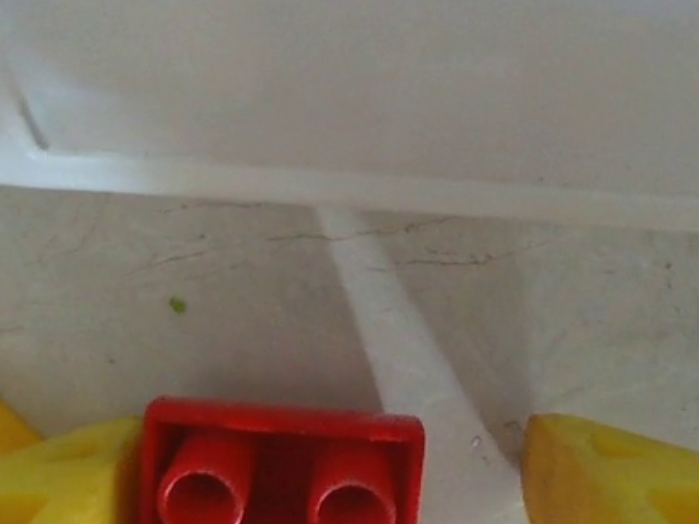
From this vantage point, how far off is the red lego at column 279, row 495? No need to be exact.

0.08 meters

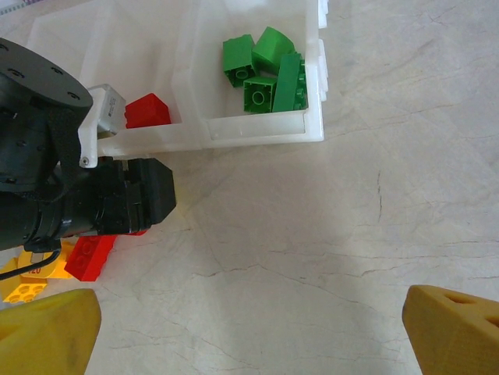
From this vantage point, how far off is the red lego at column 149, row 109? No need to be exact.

0.34 meters

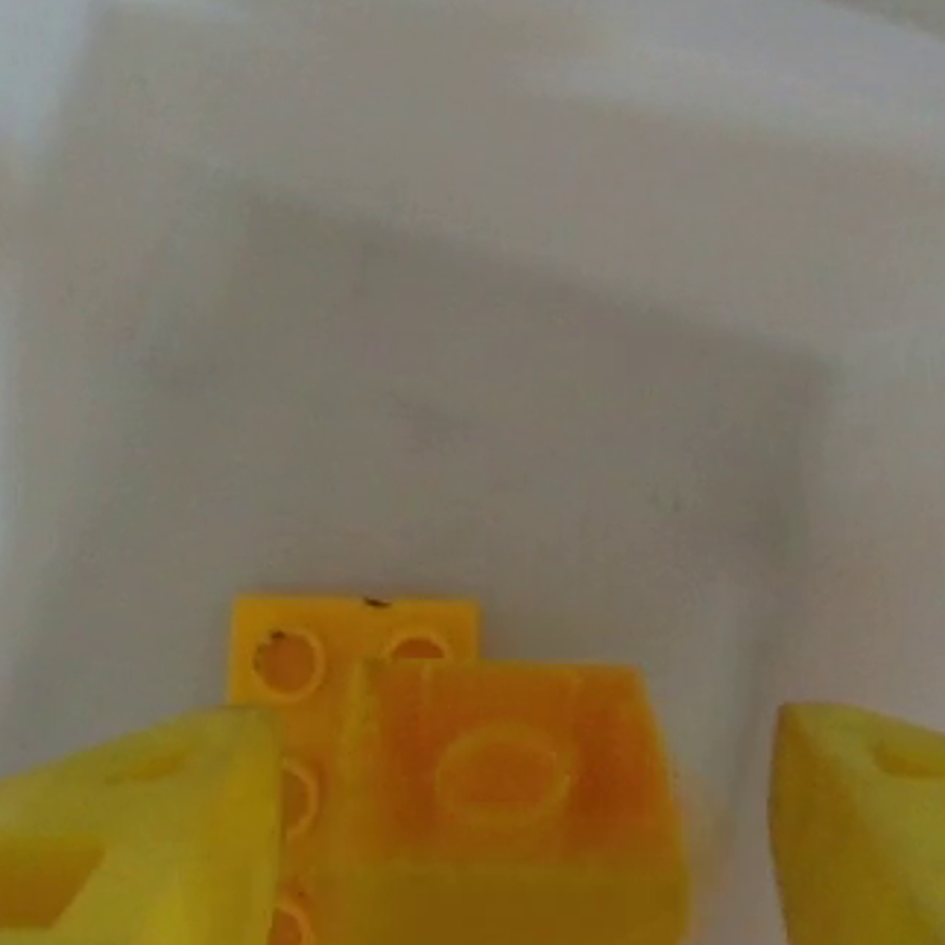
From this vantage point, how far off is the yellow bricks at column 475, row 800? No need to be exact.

0.10 meters

